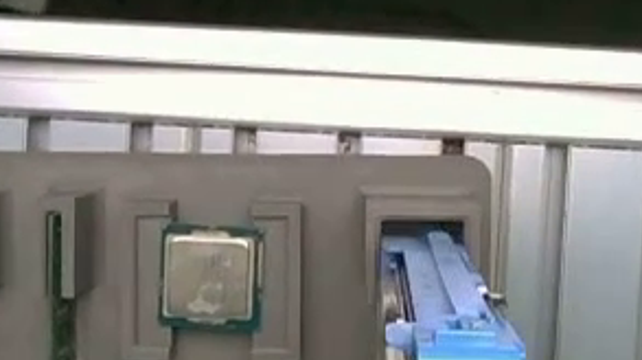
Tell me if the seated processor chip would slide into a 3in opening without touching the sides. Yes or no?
yes

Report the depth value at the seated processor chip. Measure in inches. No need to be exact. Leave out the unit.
12

